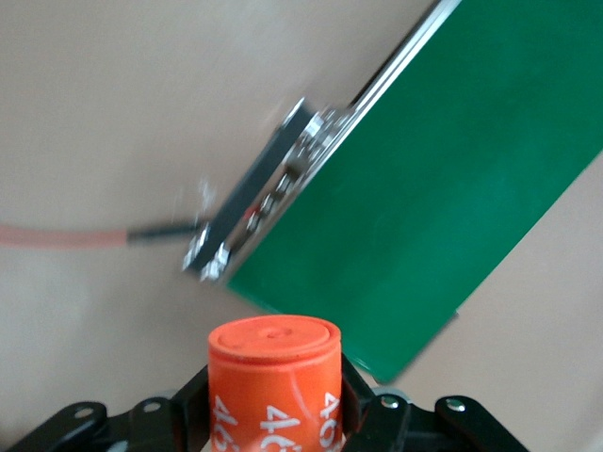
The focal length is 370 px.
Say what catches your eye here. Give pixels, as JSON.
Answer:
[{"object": "red wire", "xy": [57, 235]}]

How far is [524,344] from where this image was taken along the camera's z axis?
1.283 feet

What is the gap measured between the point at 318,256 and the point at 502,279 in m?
0.23

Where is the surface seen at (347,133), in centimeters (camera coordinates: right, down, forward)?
(2.4, -5.5, 20.5)

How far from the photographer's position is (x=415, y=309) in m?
0.25

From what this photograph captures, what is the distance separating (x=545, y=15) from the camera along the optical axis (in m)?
0.21

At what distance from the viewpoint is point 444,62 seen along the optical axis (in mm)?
204

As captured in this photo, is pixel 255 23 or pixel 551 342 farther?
pixel 551 342

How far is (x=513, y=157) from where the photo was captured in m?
0.23

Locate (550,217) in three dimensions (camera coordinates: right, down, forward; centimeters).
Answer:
(23.4, -1.2, 34.4)

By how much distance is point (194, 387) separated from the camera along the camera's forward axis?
124mm

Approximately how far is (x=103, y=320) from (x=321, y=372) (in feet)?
0.77

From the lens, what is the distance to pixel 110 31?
0.22 m

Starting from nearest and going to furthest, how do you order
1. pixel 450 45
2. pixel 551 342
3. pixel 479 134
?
pixel 450 45
pixel 479 134
pixel 551 342

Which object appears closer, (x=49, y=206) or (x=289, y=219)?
(x=289, y=219)

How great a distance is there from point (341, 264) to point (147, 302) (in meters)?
0.16

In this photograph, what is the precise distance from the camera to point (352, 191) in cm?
21.7

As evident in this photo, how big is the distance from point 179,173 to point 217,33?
0.314 ft
